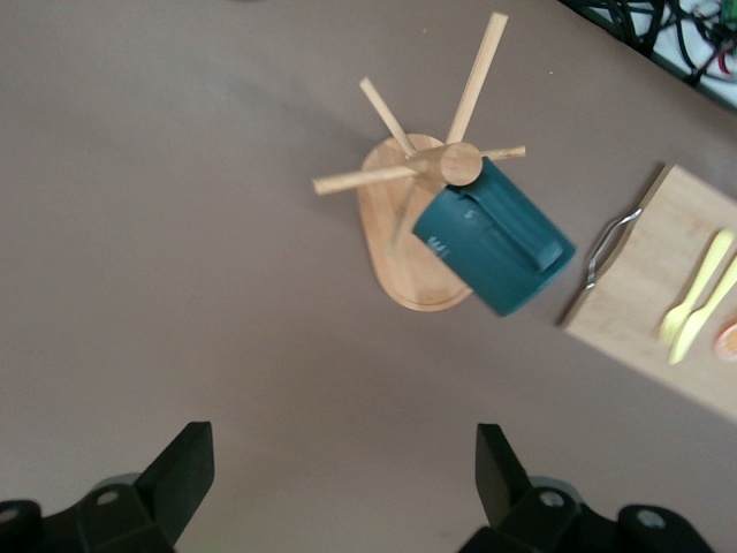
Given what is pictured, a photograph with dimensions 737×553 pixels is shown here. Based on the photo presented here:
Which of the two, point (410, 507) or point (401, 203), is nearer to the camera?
point (401, 203)

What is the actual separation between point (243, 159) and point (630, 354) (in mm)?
560

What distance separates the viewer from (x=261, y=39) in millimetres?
497

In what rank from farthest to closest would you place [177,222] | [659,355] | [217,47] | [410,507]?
[410,507] > [659,355] > [177,222] > [217,47]

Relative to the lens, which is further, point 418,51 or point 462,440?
point 462,440

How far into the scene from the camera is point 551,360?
0.61 m

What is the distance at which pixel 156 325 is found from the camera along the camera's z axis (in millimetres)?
571

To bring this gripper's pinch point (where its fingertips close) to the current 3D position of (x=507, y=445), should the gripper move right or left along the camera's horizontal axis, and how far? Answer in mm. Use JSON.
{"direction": "right", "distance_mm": 51}

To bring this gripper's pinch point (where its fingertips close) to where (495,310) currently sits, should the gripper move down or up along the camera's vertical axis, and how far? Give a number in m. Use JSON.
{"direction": "up", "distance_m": 0.041}

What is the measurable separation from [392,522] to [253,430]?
253 mm

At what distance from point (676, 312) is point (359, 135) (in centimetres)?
46.8

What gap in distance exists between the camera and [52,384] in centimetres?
58.4

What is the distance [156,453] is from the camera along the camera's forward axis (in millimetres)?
617

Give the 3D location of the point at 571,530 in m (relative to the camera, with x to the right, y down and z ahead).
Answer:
(0.043, 0.054, 0.096)

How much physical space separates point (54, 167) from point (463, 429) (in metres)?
0.62

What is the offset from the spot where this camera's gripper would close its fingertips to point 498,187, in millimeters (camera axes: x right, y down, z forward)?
(91, -122, 121)

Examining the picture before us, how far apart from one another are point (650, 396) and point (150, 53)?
0.78m

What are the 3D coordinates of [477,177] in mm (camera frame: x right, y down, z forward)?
(67, -66, 285)

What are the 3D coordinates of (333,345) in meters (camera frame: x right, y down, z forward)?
(-0.051, 0.084, 0.590)

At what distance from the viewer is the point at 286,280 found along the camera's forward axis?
56.5 cm

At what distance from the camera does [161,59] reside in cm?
49.6

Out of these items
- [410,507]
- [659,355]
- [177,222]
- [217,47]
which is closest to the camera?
[217,47]

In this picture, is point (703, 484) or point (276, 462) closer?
point (276, 462)

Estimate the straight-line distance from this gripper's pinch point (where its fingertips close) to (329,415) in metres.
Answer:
0.47

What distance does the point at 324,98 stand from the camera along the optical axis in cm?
51.5

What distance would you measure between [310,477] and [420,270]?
0.34 metres

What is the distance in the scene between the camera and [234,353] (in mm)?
586
